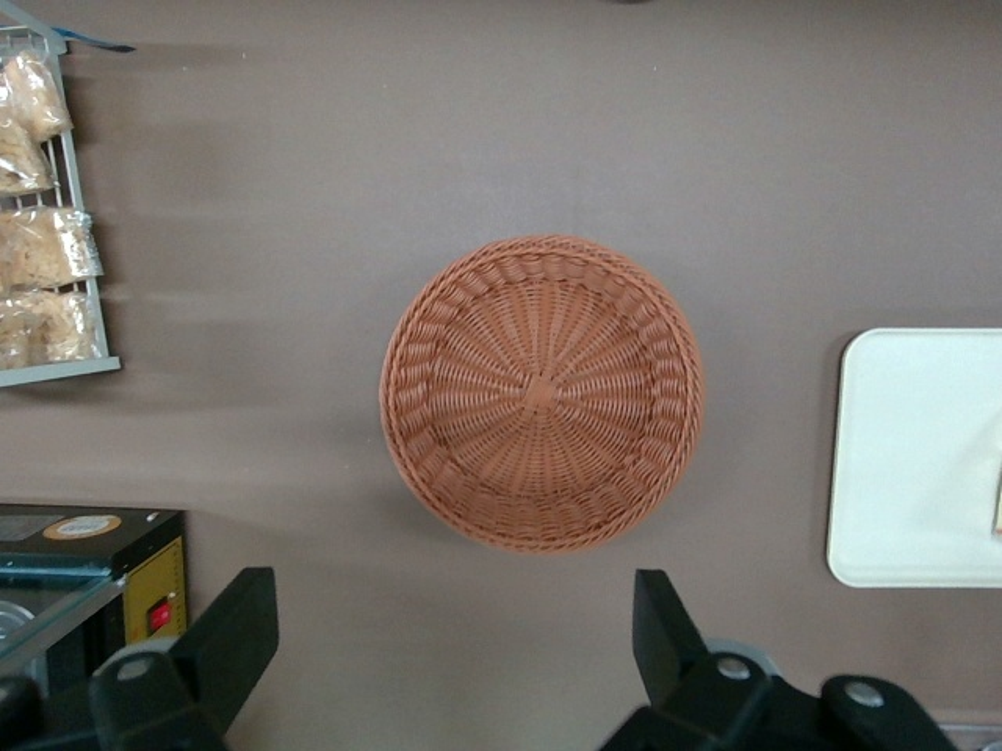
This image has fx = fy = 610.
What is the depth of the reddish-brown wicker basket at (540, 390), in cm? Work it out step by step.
True size: about 28.8 cm
Opposite edges: (381, 394), (702, 394)
Size in pixels = 702 - 381 = 321 px
Distance = focal length * true size / size in pixels = 610 * 28.8 / 321 = 54.7 cm
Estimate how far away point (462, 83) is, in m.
0.566
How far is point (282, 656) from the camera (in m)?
0.647
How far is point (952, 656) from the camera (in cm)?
63.5
